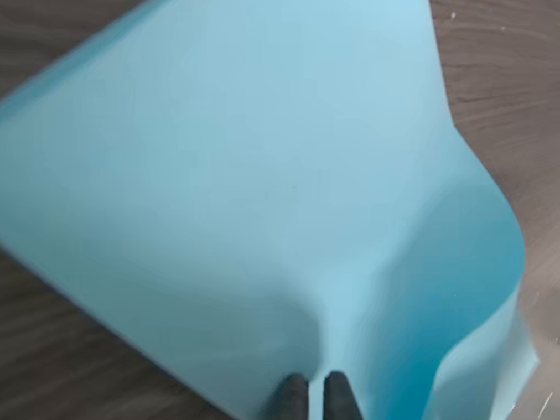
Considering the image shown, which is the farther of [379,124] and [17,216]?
[379,124]

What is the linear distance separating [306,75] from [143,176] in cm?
3.7

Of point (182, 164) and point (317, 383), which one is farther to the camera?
point (317, 383)

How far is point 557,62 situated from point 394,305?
136 mm

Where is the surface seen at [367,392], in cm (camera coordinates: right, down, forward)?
(2.7, 5.2, 11.4)

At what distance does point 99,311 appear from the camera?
0.065m

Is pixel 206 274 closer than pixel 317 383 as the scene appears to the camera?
Yes

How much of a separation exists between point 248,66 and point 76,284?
4.4 centimetres

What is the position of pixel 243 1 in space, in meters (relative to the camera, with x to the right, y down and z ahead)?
(-0.006, -0.034, 0.064)

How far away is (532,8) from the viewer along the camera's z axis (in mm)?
130

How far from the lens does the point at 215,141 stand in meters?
0.068

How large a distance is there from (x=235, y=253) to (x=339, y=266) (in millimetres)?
31

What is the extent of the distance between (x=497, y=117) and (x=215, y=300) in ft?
0.400

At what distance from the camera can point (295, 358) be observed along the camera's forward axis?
94 mm

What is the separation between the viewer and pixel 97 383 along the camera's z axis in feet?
0.224

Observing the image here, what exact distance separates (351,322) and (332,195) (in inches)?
1.44

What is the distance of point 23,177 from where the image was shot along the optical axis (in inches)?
2.10

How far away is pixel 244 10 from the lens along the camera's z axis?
6.4 centimetres

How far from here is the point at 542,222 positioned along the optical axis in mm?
198

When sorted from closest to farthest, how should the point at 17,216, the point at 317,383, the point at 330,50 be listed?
1. the point at 17,216
2. the point at 330,50
3. the point at 317,383

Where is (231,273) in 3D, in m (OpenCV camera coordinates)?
(-0.009, 0.012, 0.077)

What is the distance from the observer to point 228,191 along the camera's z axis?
0.072 m

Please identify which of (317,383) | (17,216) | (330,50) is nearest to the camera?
(17,216)
